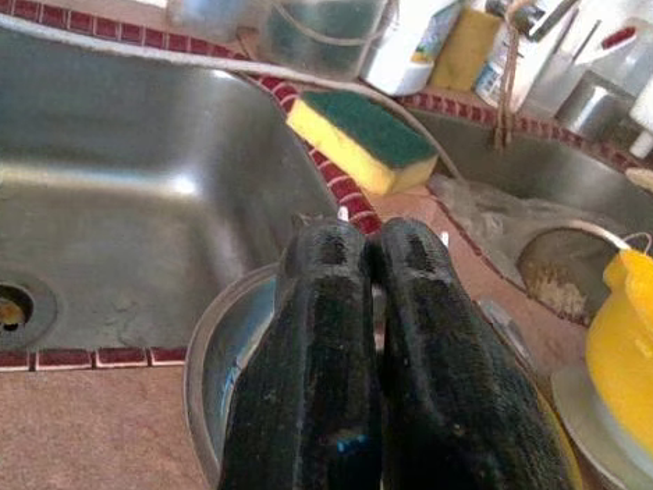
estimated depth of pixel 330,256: 89 millimeters.
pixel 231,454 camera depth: 62 millimeters.
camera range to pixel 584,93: 708 millimeters.
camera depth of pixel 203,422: 185 millimeters.
